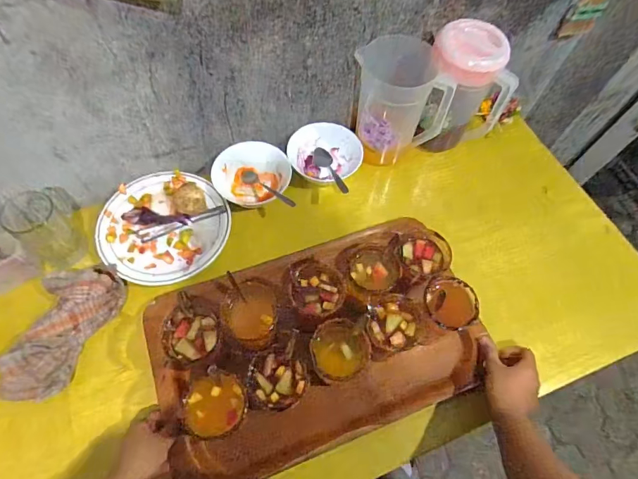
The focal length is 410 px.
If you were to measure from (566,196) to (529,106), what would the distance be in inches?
16.57

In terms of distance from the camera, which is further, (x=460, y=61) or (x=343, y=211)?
(x=343, y=211)

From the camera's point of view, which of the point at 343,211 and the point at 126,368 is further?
the point at 343,211

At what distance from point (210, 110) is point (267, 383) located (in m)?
0.451

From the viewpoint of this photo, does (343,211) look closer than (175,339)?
No

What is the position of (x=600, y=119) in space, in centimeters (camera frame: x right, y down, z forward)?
(78.3, -33.4, 112.8)

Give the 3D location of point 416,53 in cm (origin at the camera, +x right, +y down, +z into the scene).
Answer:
(17.1, -32.5, 71.1)

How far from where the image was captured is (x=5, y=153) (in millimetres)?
615

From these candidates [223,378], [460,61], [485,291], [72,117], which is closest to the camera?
[223,378]

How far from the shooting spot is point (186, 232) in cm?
70.4

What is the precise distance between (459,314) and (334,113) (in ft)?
1.544

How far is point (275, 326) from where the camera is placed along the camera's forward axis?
21.57 inches

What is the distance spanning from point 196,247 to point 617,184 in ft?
5.995

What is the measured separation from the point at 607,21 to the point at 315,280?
0.872m

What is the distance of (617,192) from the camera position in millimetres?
1738

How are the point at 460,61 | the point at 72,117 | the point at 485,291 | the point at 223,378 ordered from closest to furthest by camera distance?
the point at 223,378 → the point at 72,117 → the point at 460,61 → the point at 485,291

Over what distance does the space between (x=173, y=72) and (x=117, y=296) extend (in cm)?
36.4

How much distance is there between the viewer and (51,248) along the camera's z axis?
68.3 centimetres

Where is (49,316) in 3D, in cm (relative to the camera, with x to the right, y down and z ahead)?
(-40.6, 11.6, 61.1)

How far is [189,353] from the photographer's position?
53.3 centimetres

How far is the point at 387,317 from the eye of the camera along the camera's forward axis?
1.865 feet

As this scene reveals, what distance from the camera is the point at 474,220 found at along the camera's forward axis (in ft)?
2.590

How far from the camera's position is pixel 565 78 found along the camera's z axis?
100.9 cm
